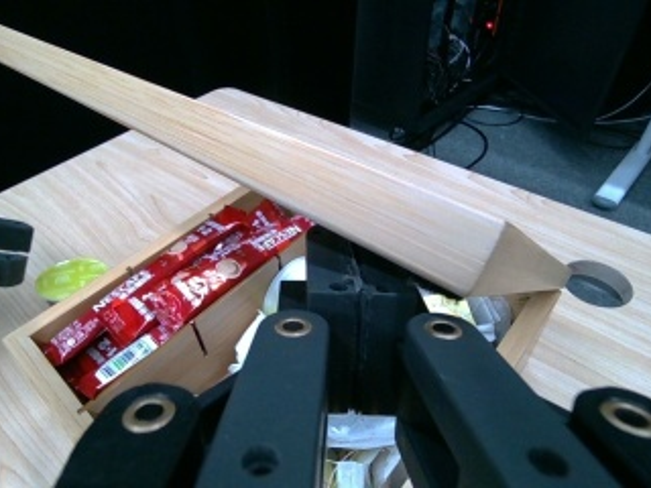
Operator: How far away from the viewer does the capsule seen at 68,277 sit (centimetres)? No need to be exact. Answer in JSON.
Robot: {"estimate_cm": 33}
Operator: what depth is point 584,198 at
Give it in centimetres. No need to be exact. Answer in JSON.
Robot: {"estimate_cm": 144}
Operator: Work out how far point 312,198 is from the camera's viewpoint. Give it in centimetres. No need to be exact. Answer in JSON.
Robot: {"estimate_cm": 9}
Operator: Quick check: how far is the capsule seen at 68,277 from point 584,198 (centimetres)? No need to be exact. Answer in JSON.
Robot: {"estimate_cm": 152}
